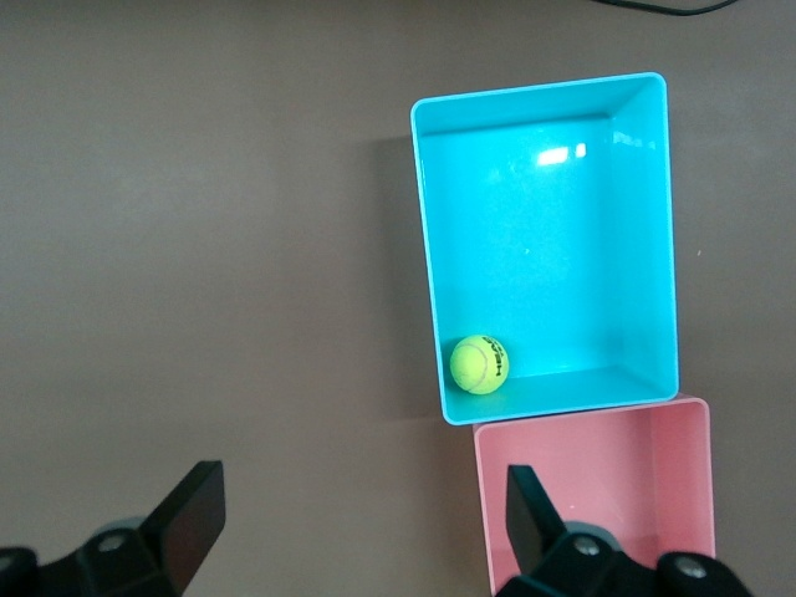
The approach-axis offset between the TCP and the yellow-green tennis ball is 0.35m.
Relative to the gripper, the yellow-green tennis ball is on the right.
